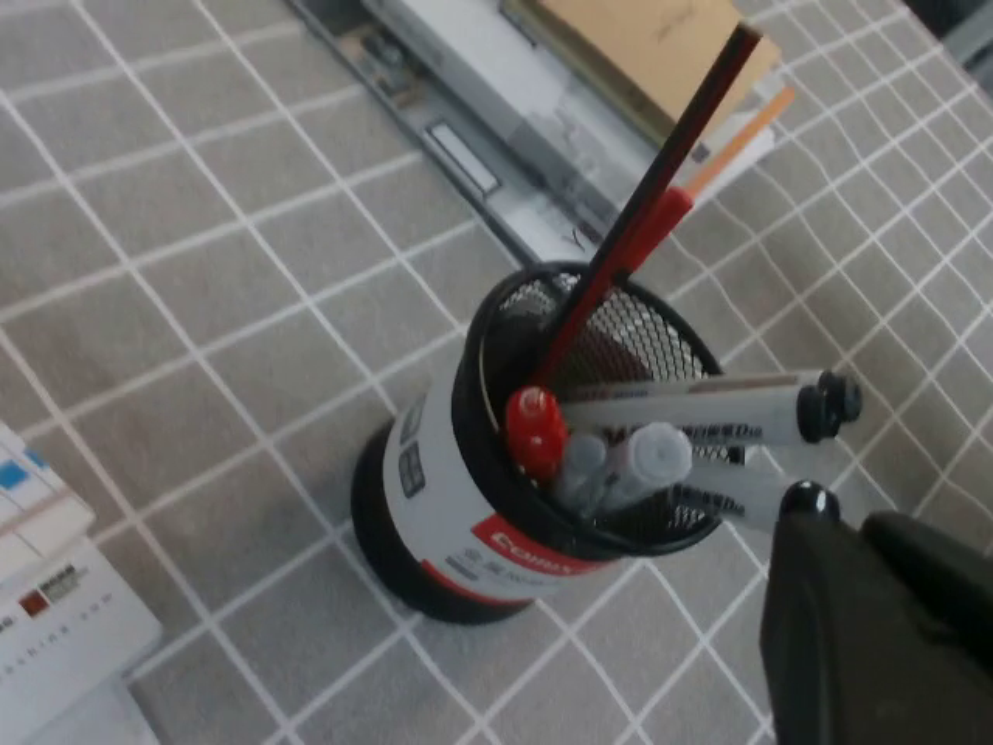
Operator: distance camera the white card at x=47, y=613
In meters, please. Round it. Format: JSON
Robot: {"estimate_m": 0.26}
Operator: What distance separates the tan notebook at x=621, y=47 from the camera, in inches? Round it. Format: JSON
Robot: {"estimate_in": 18}
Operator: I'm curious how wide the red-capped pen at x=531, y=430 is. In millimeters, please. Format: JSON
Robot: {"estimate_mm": 15}
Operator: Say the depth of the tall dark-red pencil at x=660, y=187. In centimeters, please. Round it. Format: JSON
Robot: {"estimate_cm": 24}
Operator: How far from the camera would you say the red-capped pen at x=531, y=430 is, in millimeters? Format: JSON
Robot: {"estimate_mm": 228}
